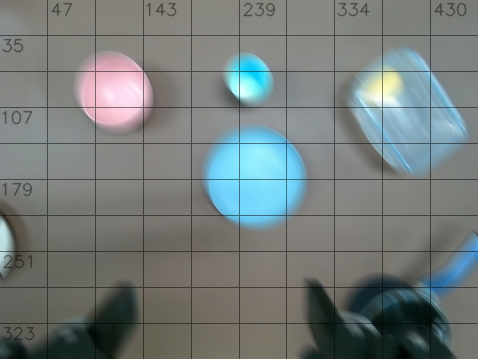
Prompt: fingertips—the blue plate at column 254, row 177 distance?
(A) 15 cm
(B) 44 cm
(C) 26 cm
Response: (B) 44 cm

